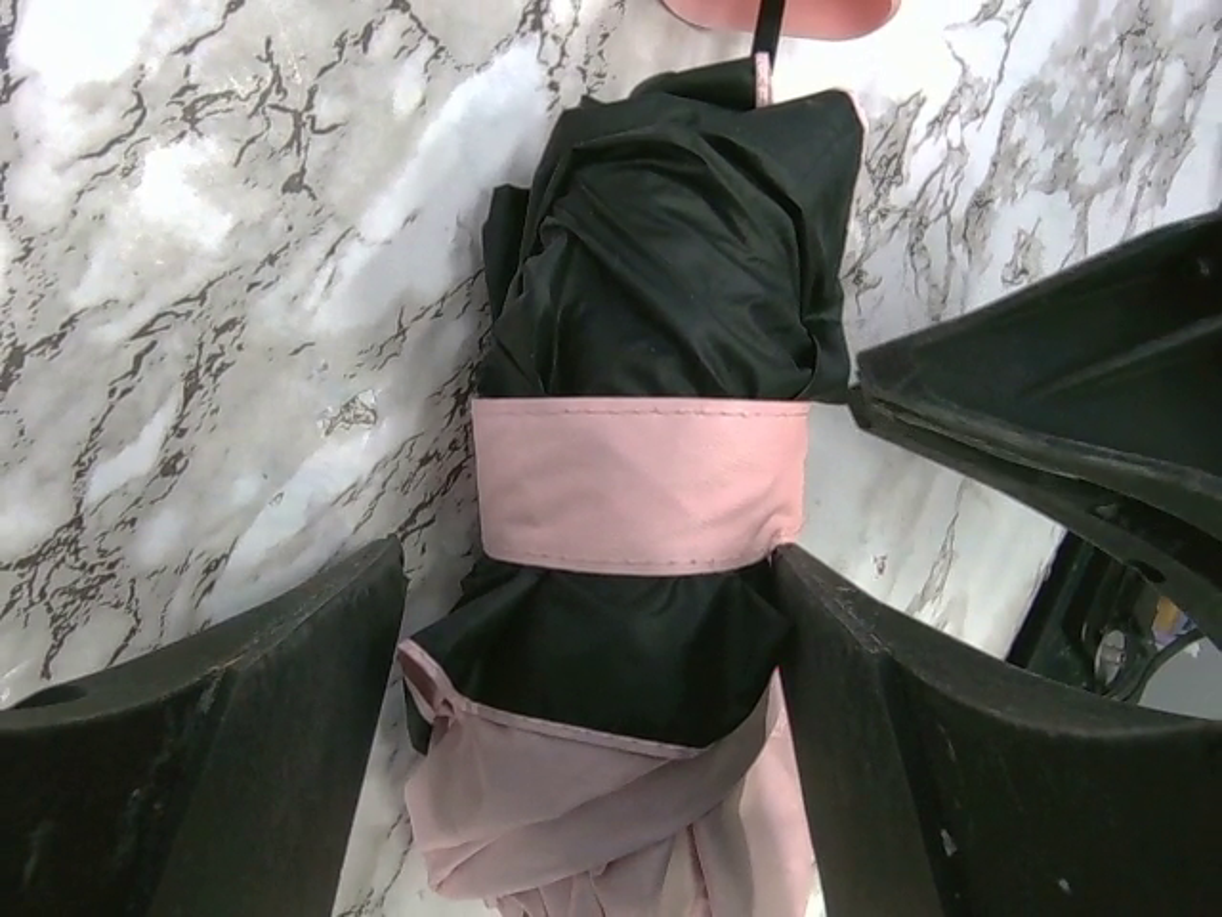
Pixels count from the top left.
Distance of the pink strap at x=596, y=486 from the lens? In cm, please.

12.9 centimetres

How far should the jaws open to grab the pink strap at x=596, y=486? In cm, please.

3.0 centimetres

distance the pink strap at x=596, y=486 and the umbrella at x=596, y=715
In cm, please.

3.9 centimetres

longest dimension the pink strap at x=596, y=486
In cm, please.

6.2 centimetres

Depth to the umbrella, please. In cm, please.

12.6 centimetres

